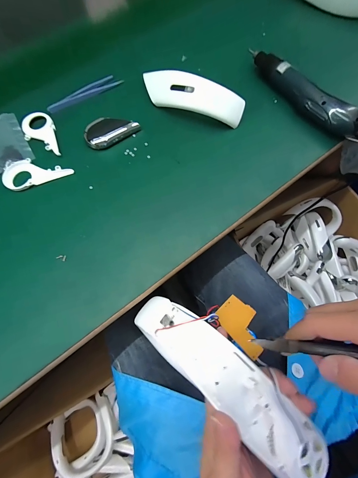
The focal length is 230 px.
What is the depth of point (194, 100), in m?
0.32
